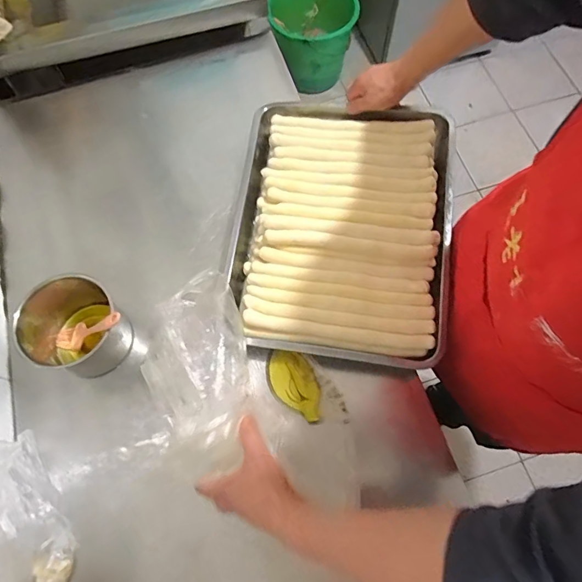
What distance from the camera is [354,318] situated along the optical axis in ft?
2.107

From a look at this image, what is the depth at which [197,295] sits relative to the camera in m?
0.684

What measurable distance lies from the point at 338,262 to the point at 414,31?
135.5cm

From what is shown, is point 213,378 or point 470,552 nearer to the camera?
point 470,552

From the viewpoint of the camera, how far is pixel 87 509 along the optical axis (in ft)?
2.298

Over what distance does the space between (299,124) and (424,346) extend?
41.8 cm

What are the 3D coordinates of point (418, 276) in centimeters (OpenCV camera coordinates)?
(19.0, -2.2, 65.1)

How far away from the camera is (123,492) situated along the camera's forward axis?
702 millimetres

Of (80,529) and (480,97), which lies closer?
(80,529)

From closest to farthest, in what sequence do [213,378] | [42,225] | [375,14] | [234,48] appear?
[213,378] → [42,225] → [234,48] → [375,14]

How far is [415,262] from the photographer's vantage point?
65.5cm

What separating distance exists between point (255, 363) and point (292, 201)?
0.264 metres

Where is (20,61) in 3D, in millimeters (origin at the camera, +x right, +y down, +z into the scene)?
(-564, -479, 910)

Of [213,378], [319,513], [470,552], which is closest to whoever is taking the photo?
[470,552]

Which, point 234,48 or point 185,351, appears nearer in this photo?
point 185,351

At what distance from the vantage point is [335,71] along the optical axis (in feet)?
5.923

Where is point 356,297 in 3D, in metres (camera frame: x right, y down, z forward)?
(0.097, 0.009, 0.651)

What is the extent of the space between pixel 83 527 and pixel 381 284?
0.608 meters

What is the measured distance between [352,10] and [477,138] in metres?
0.717

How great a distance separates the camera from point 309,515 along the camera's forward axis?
16.42 inches

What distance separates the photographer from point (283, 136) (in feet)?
2.407

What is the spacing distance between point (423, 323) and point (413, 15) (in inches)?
55.46

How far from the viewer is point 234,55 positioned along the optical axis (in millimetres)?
951
